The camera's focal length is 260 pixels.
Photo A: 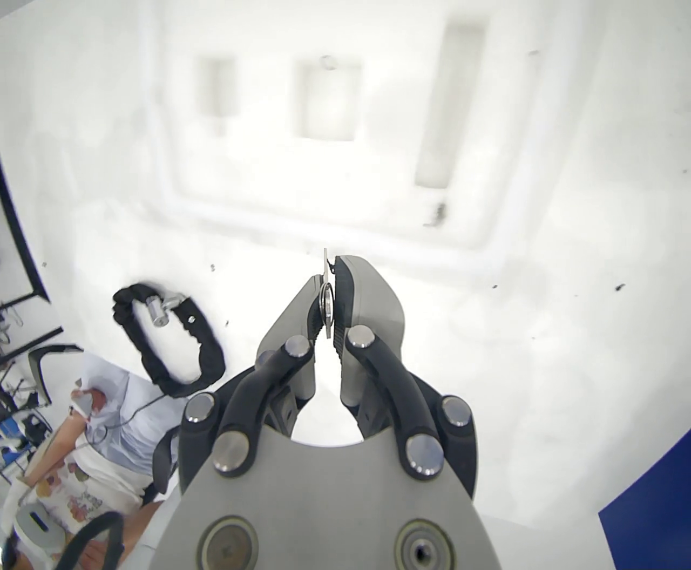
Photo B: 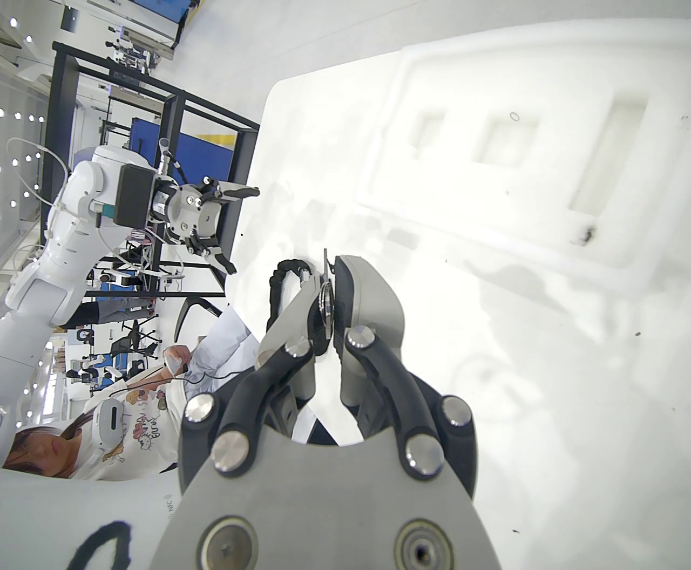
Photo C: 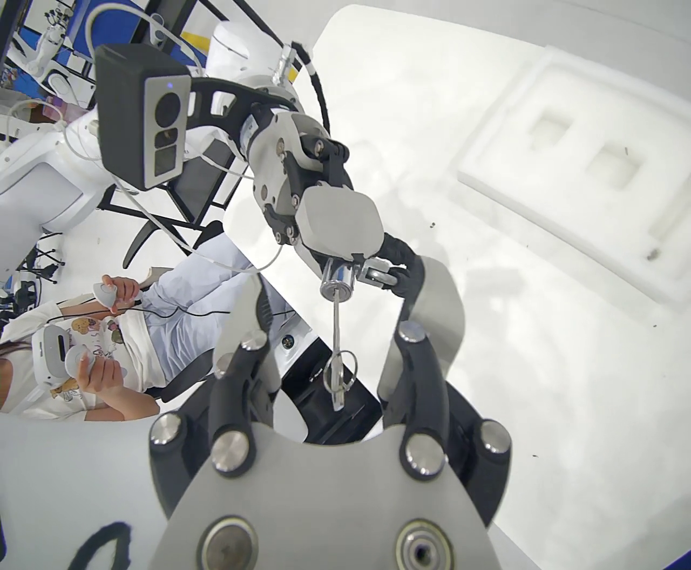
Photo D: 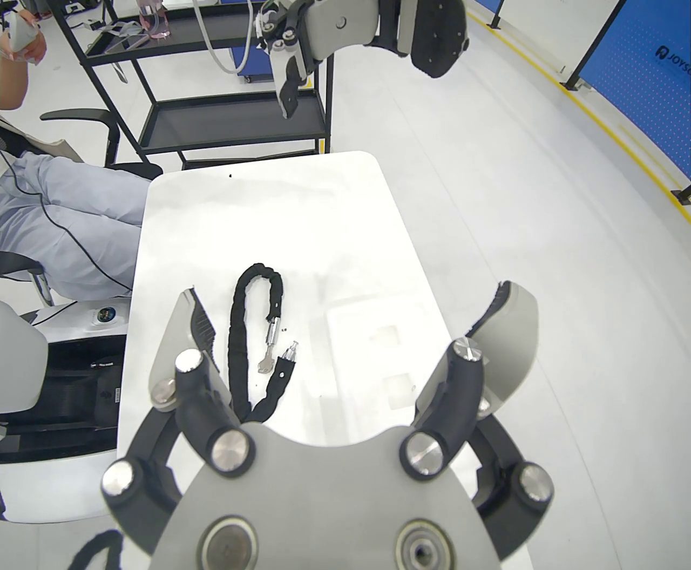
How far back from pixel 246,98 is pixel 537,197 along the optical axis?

~33.9 centimeters

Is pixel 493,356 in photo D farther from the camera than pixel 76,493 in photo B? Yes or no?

no

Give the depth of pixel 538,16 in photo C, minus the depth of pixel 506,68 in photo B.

58.2 centimeters

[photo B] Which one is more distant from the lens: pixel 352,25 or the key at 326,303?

pixel 352,25

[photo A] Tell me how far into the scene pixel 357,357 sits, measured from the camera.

~8.1 centimeters

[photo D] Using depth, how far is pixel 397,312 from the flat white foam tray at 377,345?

~7.5 centimeters

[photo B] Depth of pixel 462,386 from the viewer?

~28.6 centimeters

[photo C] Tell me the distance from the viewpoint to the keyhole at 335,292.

~14.4 centimeters

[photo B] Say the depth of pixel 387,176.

~33.2 centimeters

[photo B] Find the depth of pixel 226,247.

~132.5 centimeters

